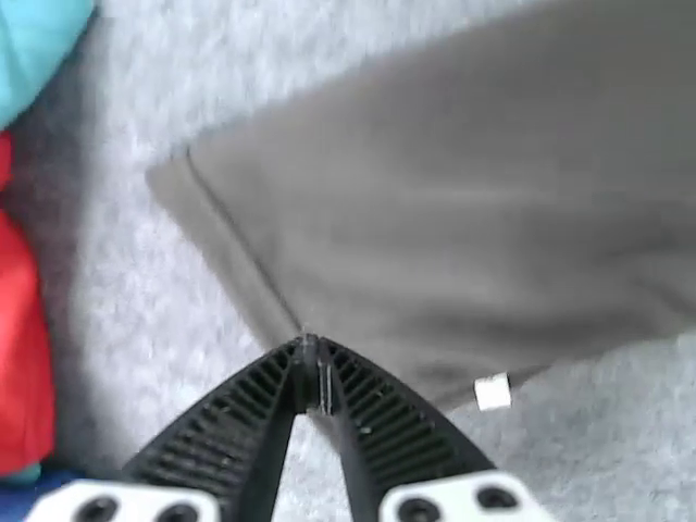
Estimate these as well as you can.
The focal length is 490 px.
> For my lab report, what is the width of the small white tag at 492,393?
1.6 cm
> I'm trying to tell which is farther from the camera, the dark shirt at 457,197 or the small white tag at 492,393.
the small white tag
